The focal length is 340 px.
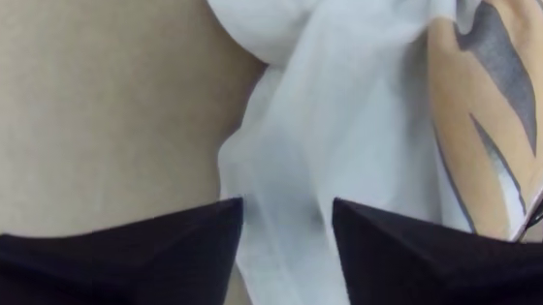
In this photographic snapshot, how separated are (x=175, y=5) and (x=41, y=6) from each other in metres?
0.063

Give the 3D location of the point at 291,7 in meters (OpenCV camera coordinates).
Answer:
(0.008, -0.058, 0.124)

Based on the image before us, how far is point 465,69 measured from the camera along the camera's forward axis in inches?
4.16

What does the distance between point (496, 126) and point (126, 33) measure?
0.154m

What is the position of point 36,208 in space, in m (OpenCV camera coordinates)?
(-0.112, 0.030, 0.130)

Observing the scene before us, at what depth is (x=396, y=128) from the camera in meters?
0.129

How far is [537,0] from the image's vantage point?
9.9 centimetres

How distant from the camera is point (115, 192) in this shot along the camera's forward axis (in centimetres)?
14.4

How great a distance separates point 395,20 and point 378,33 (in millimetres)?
10

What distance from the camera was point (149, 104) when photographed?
141 mm

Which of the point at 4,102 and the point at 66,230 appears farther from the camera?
the point at 66,230

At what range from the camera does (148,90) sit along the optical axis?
13.9 centimetres

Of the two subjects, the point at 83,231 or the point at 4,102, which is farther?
the point at 83,231

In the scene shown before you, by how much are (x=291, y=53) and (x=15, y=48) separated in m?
0.123

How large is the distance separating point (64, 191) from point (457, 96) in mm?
171

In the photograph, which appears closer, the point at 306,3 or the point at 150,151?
the point at 306,3

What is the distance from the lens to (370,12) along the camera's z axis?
12.1cm

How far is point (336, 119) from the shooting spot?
126 millimetres

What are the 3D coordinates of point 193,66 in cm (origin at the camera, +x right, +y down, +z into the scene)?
(-3.5, -3.8, 14.4)

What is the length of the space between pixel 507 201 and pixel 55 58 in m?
0.195

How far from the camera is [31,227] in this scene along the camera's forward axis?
0.131 metres
